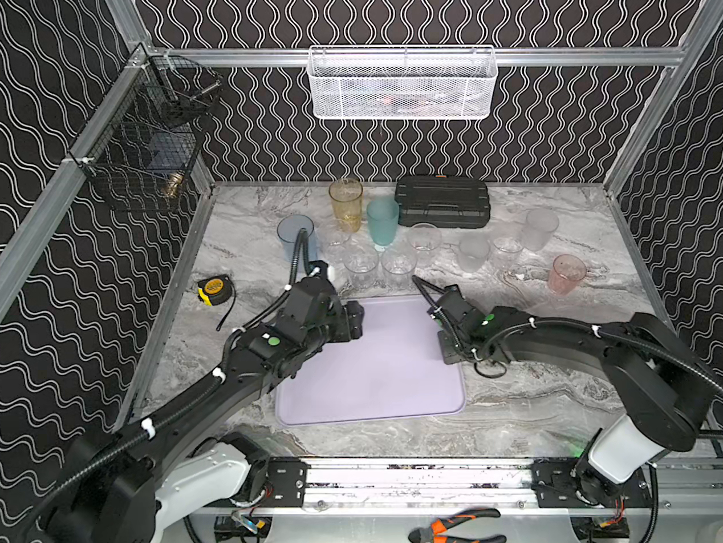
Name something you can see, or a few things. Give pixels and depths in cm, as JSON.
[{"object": "black wire basket", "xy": [141, 147], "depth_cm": 95.2}, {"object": "orange handled pliers", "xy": [435, 534], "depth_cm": 70.1}, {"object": "white wire basket", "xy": [388, 83], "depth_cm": 61.5}, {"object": "yellow black tape measure", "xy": [213, 289], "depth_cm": 97.8}]
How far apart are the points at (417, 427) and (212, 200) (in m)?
0.813
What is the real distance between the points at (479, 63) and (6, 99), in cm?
83.4
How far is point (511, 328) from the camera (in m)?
0.629
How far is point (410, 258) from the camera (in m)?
1.024
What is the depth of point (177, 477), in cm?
52.9
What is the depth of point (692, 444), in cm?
44.6
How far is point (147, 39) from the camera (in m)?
0.918
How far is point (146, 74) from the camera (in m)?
0.908
